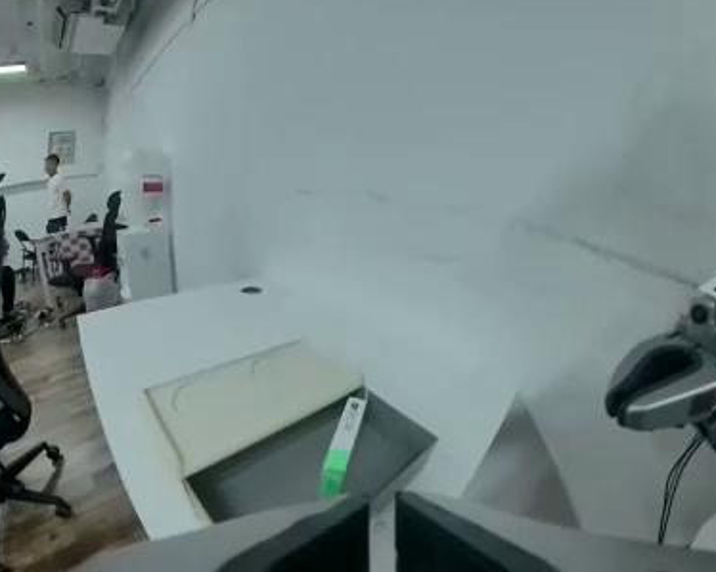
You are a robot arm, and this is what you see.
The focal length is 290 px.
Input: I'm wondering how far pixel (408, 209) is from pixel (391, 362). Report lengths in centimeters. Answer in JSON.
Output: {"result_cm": 33.5}
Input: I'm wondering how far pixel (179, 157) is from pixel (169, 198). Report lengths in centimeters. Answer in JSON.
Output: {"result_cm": 28.1}
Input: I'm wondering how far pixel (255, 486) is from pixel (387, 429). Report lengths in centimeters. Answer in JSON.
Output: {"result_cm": 17.5}
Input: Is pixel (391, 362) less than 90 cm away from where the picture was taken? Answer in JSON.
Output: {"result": true}
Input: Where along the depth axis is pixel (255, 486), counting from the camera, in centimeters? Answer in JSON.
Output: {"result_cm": 24.8}
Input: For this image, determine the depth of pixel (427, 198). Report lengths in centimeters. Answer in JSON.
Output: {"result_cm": 60.6}
